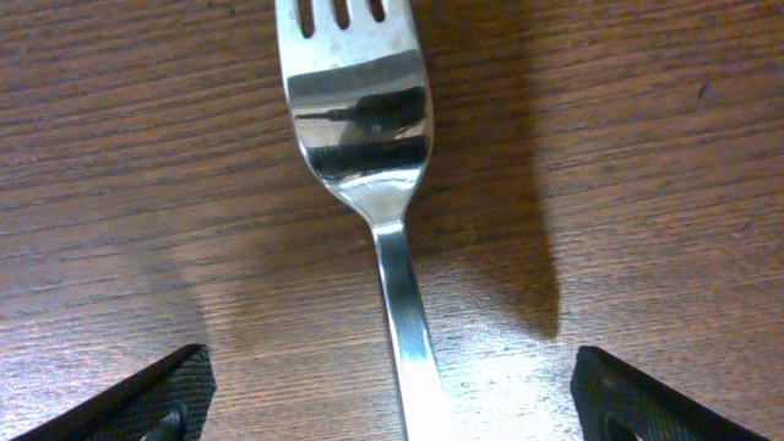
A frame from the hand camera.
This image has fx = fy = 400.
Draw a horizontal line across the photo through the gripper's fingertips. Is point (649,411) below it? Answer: yes
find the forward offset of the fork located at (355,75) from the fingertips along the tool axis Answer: 0.2 in
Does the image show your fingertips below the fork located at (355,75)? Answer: yes
